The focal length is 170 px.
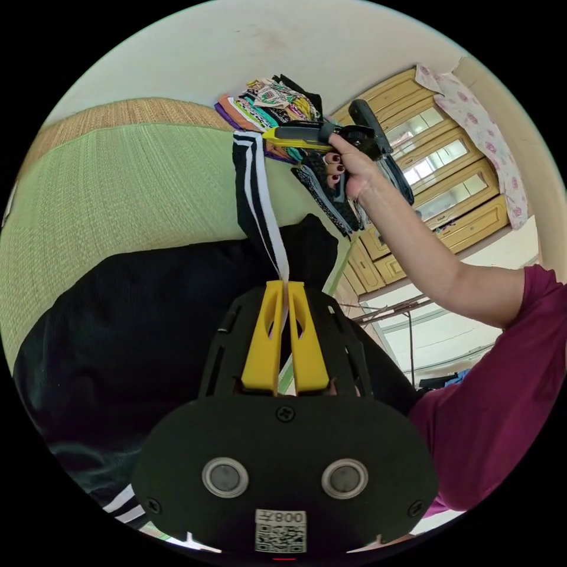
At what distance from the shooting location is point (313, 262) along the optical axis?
0.51 m

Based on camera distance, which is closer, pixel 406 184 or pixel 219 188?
pixel 219 188

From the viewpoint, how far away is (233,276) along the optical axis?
0.30 metres

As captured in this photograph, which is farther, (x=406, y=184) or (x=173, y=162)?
(x=406, y=184)

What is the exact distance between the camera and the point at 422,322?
2183 mm

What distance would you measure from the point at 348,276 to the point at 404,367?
262.5 cm

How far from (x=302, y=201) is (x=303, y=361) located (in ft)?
2.63

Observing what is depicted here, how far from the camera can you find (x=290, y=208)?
0.62 metres

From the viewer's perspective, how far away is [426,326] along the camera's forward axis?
7.172 feet

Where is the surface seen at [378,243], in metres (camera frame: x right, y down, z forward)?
(1.146, -0.554, 1.849)

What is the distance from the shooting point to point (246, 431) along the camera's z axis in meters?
0.04

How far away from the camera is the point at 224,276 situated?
0.28m

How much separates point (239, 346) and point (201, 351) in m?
0.17

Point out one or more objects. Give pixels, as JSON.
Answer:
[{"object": "green mat", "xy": [118, 188]}, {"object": "black pants", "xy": [136, 319]}]

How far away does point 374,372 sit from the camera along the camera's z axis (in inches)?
15.96

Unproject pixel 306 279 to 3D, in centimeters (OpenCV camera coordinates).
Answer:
(5.3, -2.2, 43.9)

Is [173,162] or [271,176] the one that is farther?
[271,176]

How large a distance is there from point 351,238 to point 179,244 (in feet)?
3.11
